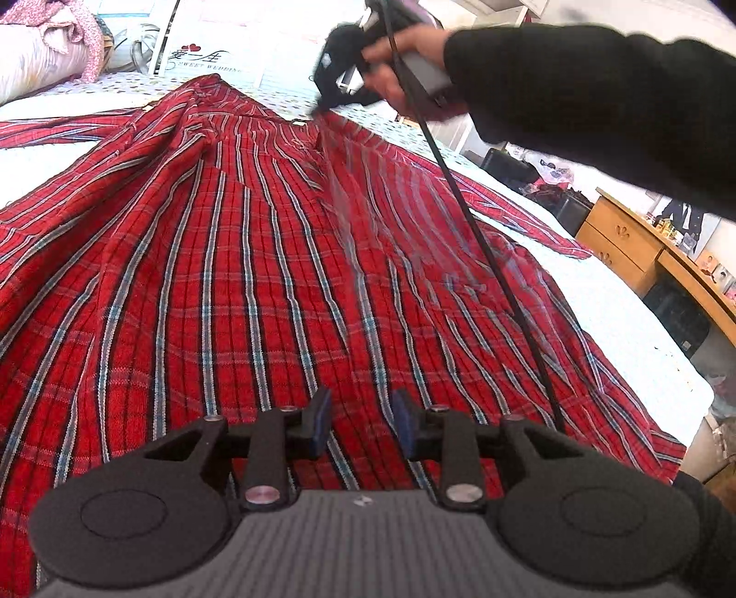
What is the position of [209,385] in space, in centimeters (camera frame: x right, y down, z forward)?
(-6.6, 3.1, 13.6)

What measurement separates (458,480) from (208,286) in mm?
165

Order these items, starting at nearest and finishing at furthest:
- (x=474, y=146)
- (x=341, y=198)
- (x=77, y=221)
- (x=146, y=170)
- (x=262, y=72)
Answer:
1. (x=77, y=221)
2. (x=146, y=170)
3. (x=341, y=198)
4. (x=262, y=72)
5. (x=474, y=146)

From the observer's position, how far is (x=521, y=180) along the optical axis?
1889 millimetres

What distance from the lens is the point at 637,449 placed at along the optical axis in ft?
0.62

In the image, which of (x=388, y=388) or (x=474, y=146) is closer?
(x=388, y=388)

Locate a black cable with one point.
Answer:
[482, 241]

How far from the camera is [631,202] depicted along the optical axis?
5.141 ft

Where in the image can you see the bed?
(45, 151)

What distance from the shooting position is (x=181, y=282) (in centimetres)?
17.5

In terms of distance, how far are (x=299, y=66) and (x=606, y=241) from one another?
2149mm

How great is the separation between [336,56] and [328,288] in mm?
203

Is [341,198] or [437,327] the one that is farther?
[341,198]

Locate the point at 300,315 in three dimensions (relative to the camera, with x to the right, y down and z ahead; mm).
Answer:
(-35, 2, 191)

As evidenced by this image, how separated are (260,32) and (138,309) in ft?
7.92

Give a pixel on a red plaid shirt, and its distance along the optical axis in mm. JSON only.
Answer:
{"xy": [206, 275], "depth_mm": 186}

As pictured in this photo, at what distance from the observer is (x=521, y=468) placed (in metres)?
0.07

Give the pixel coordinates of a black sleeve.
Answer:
[599, 101]

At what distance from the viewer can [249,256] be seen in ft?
0.70

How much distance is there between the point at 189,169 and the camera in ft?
0.85

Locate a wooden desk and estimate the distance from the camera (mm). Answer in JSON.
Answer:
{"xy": [635, 240], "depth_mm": 1140}

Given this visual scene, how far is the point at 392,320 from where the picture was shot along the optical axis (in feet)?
0.68
